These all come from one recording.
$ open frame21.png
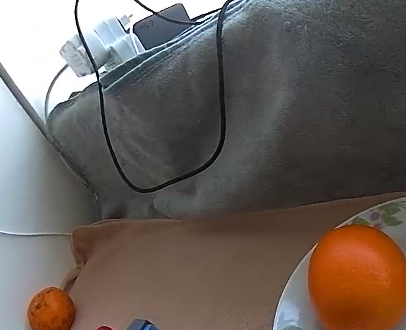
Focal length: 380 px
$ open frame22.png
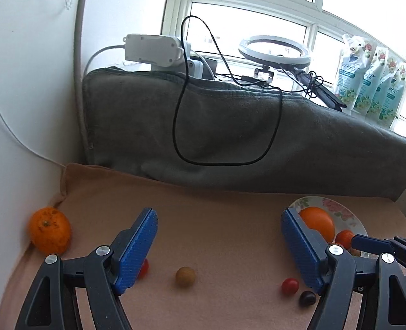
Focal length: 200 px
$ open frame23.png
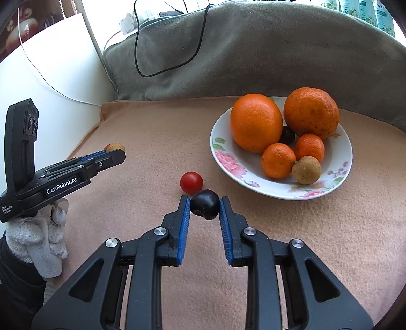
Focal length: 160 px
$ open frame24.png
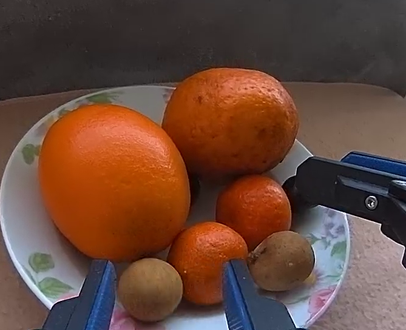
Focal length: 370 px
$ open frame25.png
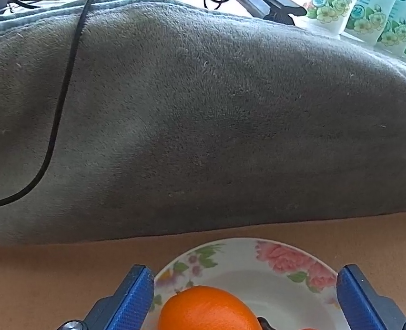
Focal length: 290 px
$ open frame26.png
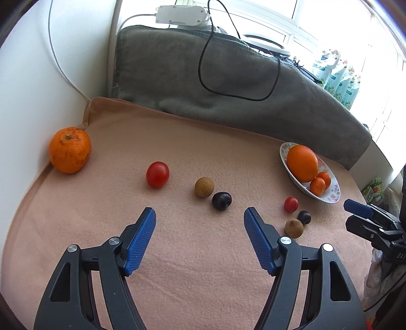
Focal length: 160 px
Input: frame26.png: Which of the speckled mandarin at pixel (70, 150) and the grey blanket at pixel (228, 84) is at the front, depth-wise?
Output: speckled mandarin
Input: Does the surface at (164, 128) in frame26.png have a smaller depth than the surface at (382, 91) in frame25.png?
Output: nope
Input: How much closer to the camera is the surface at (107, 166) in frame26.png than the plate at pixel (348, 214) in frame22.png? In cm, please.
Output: 10.7
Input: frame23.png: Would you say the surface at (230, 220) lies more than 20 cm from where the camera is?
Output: nope
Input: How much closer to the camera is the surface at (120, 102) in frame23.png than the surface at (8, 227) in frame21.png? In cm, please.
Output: 9.4
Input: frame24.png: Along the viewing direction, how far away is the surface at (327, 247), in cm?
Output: 18.3
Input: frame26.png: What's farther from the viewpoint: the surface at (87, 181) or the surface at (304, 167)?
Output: surface at (304, 167)
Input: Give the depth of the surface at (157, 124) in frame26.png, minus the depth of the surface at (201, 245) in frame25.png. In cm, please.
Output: 6.6
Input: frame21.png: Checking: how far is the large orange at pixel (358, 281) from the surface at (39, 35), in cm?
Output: 56.5
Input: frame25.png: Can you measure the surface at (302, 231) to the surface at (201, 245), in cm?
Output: 11.2
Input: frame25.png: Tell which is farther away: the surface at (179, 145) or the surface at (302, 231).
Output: surface at (302, 231)
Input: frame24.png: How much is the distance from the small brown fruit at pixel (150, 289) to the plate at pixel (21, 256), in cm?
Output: 5.4
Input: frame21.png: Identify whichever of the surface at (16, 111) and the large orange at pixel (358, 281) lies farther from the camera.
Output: surface at (16, 111)
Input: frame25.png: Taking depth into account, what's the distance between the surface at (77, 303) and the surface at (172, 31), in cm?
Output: 20.6
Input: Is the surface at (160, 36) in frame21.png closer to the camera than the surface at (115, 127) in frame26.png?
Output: nope
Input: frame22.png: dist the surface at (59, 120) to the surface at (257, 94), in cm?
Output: 33.7
